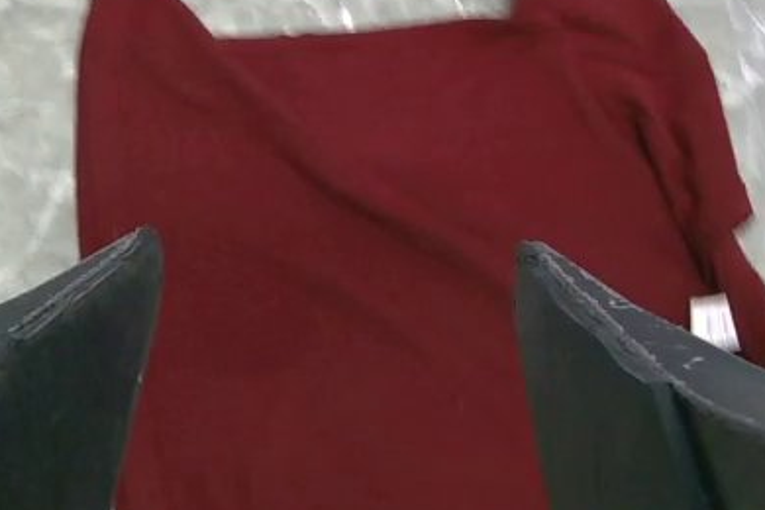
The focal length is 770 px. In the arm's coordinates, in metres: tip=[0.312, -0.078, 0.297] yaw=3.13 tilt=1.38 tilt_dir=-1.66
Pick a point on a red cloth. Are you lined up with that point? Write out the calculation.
Red cloth: at (340, 189)
Spot straight below the gripper: (149, 441)
Error right in the image ≈ 0.095 m
Error up in the image ≈ 0.156 m
Image right, in the arm's axes = (cos(yaw), sin(yaw)) = (cos(3.13), sin(3.13)) = (-1.000, 0.012)
Image up, in the arm's axes = (-sin(yaw), cos(yaw)) = (-0.012, -1.000)
Move = error right * image right + error up * image up = 0.095 * (-1.000, 0.012) + 0.156 * (-0.012, -1.000) = (-0.097, -0.155) m
New position = tip + move = (0.312, -0.078) + (-0.097, -0.155) = (0.215, -0.233) m
Distance to move = sqrt((-0.097)^2 + (-0.155)^2) = 0.183 m
Lined up (within 0.02 m)? 0.183 >= 0.02, so no
